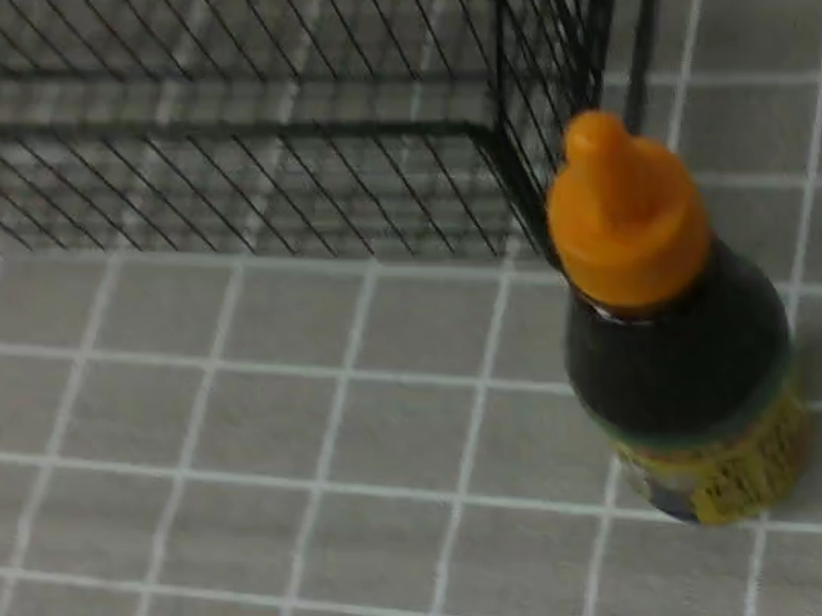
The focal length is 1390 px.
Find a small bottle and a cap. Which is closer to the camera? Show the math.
Small bottle: at (681, 348), depth: about 31.1 cm
Cap: at (626, 210), depth: about 27.6 cm
Compare the depths: 27.6 < 31.1
Closer: cap
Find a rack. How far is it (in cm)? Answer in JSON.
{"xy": [266, 69], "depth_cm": 51.7}
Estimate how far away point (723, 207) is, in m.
0.458
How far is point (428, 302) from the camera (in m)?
0.468
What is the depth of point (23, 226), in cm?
51.5
